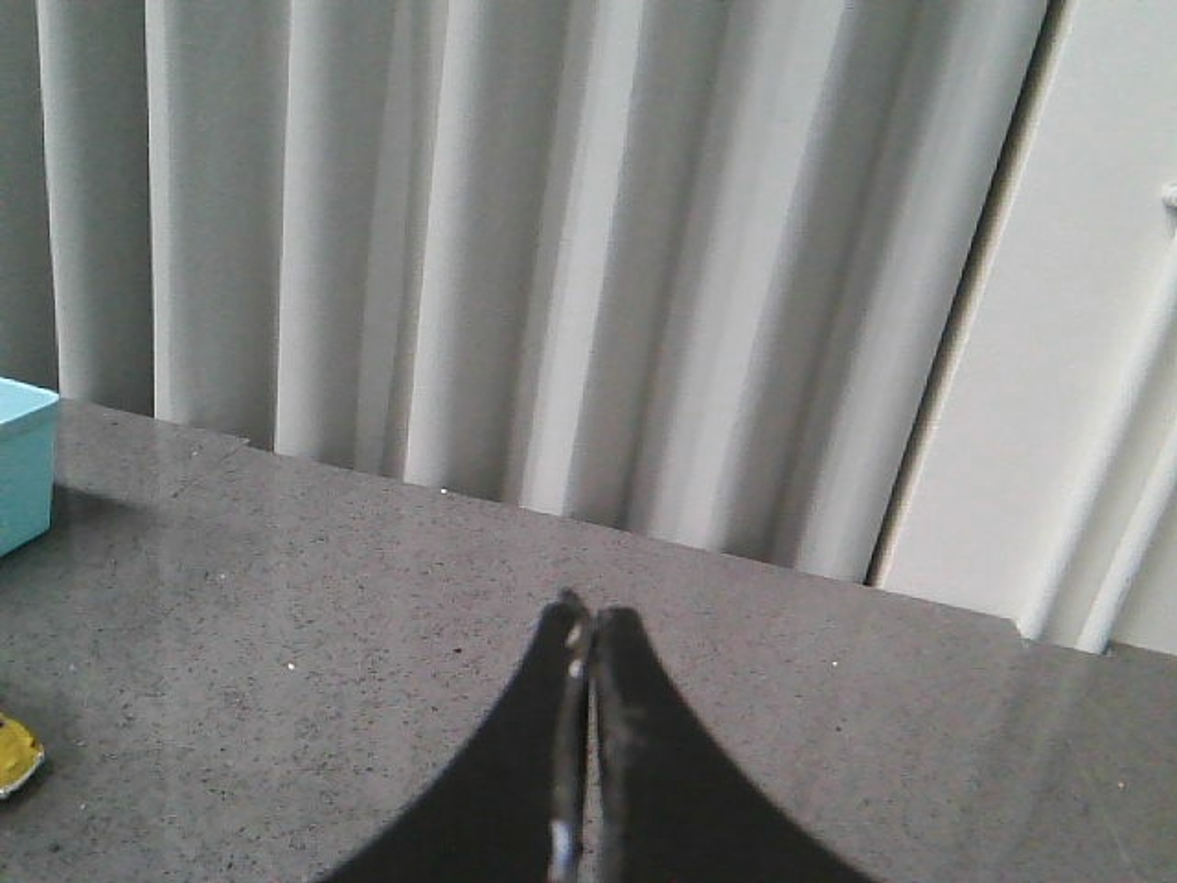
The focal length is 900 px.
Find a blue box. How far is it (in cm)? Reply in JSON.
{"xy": [26, 405], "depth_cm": 60.1}
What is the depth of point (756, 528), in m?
0.787
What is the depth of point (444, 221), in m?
0.709
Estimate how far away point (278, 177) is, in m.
0.762
